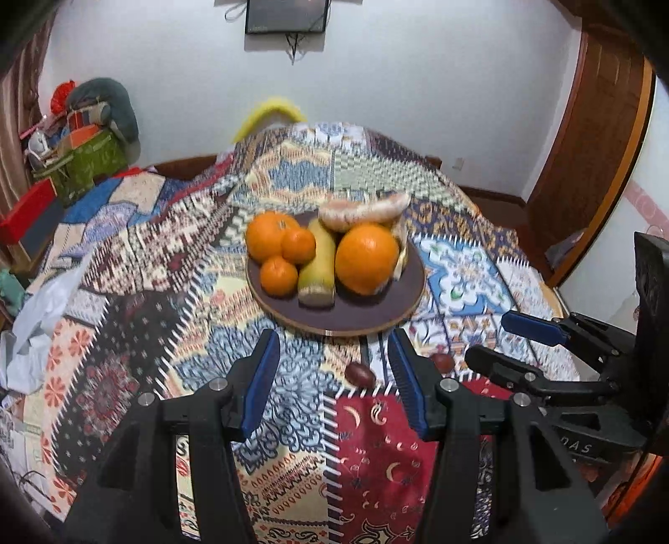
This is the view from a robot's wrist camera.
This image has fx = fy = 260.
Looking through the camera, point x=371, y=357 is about 8.5 inches away.
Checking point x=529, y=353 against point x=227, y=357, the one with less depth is point x=227, y=357.
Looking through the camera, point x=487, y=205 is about 68.5 inches away.
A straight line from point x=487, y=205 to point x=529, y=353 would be 74.7 inches long.
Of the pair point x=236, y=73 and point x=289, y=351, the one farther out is point x=236, y=73.
